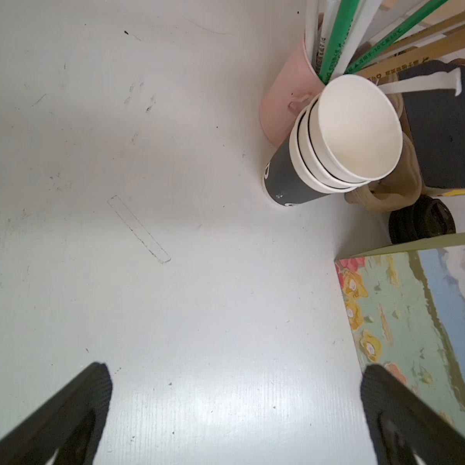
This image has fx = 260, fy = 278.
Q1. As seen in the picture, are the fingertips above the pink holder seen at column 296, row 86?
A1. no

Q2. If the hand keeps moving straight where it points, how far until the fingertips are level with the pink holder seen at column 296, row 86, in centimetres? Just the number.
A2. 24.7

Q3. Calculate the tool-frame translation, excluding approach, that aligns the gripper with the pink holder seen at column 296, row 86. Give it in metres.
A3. right: 0.063 / up: 0.093

